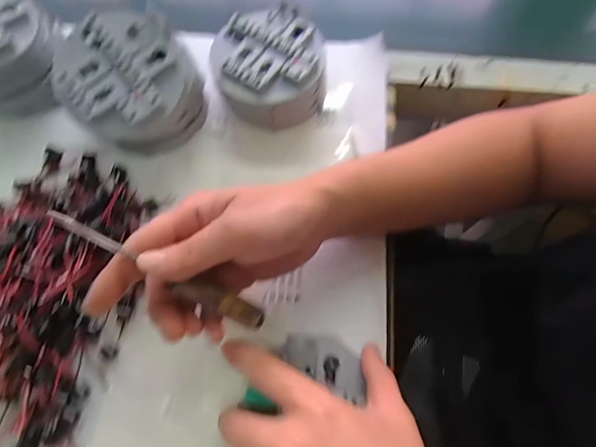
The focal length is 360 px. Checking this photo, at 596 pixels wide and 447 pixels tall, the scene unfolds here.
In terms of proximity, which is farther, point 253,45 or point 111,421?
point 253,45

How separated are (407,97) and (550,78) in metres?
0.15

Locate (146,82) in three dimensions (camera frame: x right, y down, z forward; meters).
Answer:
(-0.119, -0.110, 0.295)

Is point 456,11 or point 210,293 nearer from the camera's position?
point 210,293

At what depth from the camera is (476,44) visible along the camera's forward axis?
3.002 feet

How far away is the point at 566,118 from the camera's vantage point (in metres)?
0.27

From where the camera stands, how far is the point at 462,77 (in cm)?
38.0

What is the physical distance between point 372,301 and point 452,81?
248mm

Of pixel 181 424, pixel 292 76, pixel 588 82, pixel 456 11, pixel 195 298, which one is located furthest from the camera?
pixel 456 11

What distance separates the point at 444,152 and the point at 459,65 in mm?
154

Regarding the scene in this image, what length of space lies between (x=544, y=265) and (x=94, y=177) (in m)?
0.48

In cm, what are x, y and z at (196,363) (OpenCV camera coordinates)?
(-7.8, 10.9, 28.1)

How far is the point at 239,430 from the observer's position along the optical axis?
0.21 m

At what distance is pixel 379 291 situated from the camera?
0.30 metres

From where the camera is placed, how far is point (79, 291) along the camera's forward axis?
10.86 inches

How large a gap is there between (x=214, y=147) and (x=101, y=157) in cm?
10.2

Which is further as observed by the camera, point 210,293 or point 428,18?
point 428,18

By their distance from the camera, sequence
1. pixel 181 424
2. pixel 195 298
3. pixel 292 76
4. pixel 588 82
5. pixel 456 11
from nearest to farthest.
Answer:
pixel 195 298 < pixel 181 424 < pixel 292 76 < pixel 588 82 < pixel 456 11

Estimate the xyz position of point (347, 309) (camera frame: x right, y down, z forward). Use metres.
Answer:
(0.042, 0.072, 0.300)

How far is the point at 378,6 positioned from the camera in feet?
2.75

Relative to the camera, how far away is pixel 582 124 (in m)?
0.26

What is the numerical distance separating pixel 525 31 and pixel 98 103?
38.68 inches

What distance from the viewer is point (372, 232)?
296 millimetres
